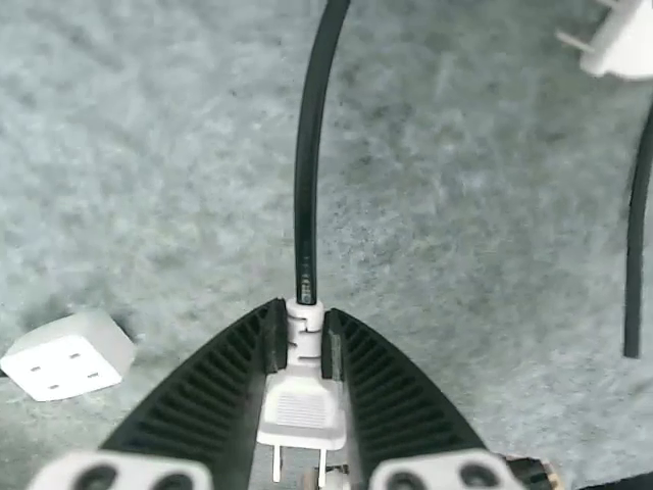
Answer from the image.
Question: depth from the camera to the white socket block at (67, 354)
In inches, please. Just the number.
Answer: 7.5

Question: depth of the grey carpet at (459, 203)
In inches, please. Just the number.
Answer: 6.9

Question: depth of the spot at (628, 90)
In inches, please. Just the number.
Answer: 6.1

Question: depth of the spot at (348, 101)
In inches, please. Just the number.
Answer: 6.3

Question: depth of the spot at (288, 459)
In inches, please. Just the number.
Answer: 9.7

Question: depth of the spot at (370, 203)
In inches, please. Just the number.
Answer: 7.0

